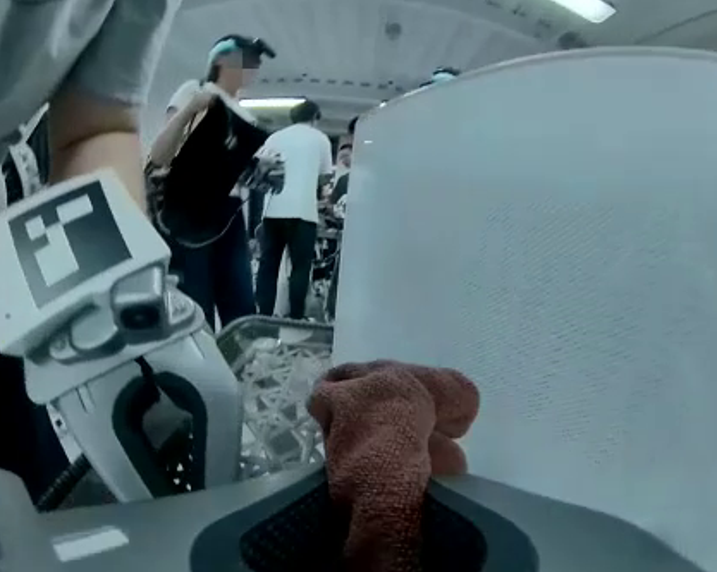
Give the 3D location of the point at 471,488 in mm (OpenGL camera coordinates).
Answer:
(35, -62, -60)

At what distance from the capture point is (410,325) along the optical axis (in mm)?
176

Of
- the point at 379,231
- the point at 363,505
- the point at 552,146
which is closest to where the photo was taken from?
the point at 363,505

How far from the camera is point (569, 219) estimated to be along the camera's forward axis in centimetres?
8.7

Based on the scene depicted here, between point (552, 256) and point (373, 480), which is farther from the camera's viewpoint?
point (552, 256)

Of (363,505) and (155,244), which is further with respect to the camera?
(155,244)

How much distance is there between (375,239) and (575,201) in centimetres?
14.0

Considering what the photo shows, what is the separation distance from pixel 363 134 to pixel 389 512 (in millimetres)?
247

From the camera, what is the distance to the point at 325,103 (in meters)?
3.885

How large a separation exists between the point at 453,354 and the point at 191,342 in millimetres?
155

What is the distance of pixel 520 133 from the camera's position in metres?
0.101

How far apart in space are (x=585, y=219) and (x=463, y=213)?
63 millimetres

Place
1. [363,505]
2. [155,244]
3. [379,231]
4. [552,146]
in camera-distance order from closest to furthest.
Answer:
[363,505] < [552,146] < [155,244] < [379,231]

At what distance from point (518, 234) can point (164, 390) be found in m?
0.200

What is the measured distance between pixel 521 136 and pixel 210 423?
20.9cm

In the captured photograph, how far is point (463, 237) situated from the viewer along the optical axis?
13.6 cm

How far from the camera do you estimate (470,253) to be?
133 mm

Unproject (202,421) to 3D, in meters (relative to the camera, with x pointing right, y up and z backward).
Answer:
(-0.086, -0.069, -0.116)

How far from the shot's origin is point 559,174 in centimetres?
8.9

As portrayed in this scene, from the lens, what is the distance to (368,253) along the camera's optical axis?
0.214 meters

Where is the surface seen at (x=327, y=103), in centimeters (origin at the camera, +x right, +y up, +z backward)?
(-51.4, 294.3, -387.8)

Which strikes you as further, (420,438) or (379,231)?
(379,231)

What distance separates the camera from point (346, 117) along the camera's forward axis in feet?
13.400
